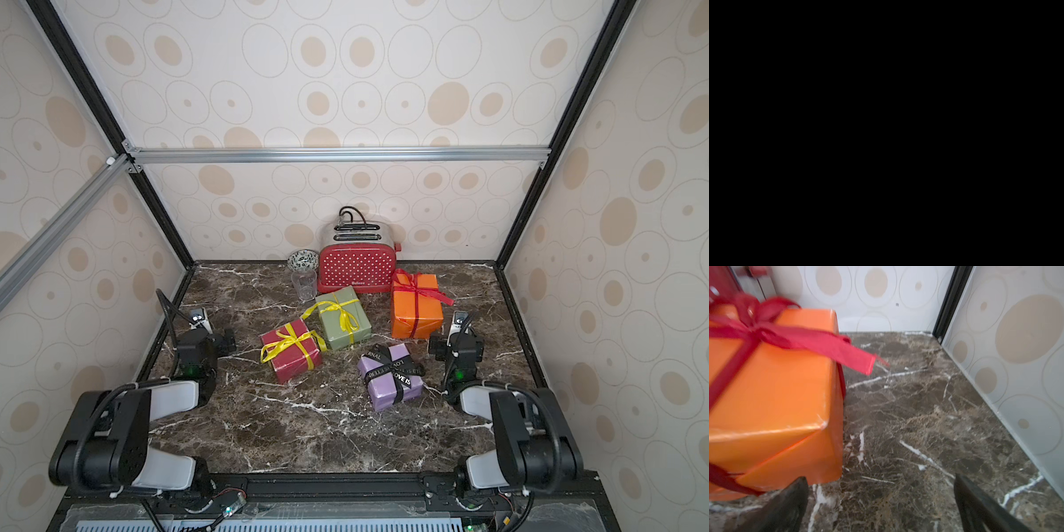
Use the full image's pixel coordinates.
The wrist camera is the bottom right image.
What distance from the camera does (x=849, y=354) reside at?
138 mm

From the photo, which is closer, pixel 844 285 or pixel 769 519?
pixel 769 519

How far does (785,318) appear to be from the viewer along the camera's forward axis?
0.521 ft

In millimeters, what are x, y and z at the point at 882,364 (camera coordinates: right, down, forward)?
(-10, -69, 318)

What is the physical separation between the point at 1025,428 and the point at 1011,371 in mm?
103

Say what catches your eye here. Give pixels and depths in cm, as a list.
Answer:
- orange gift box [756,395]: 9.7 cm

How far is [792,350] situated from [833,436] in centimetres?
8.2

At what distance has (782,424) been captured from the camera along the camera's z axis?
89 millimetres

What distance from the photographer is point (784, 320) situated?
0.514ft

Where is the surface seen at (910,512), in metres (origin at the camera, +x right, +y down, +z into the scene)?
(0.026, 0.114, 0.162)

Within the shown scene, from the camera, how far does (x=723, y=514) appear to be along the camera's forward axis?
14.0 cm

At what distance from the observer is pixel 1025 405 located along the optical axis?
0.922 ft

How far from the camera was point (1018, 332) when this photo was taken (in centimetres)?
28.3

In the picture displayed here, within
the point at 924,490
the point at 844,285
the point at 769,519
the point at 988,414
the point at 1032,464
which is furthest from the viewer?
the point at 844,285

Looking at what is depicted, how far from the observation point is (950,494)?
0.586 feet

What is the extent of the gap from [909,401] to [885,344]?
0.17 meters

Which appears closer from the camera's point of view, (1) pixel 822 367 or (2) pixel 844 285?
(1) pixel 822 367

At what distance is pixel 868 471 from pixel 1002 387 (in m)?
0.31
